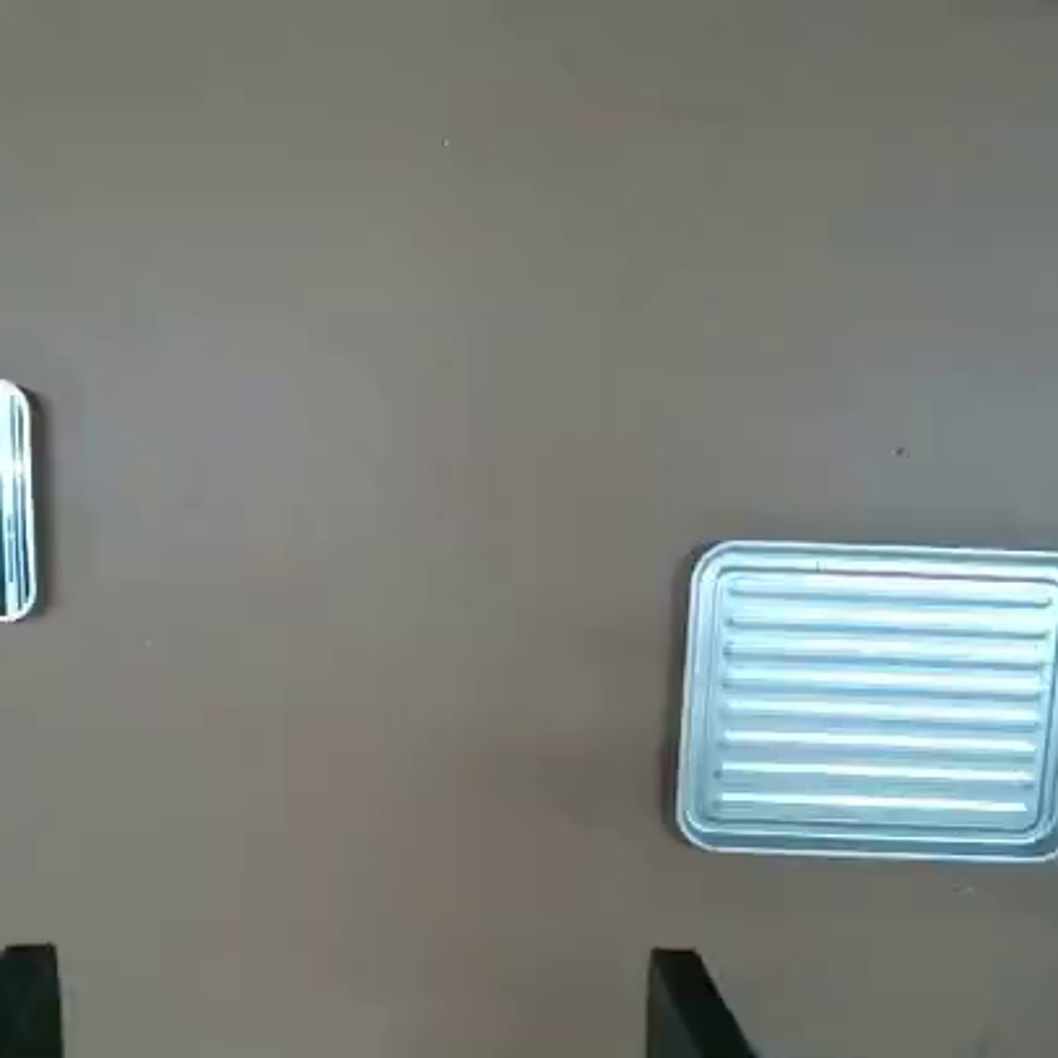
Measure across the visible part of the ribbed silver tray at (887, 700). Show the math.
True span ≈ 19.8 cm
Edges: (885, 857), (896, 548)
Span in the image = √((896 - 885)² + (857 - 548)²) = 309 px
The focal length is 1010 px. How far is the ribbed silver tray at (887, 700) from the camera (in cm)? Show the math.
Distance = focal length · true span / span in the image = 1010 · 19.8 / 309 = 64.7 cm
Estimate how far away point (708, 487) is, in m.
0.628
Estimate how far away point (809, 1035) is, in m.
0.669
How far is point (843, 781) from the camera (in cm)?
64.5
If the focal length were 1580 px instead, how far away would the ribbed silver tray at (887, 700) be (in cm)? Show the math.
Distance = focal length · true span / span in the image = 1580 · 19.8 / 309 = 101.2 cm
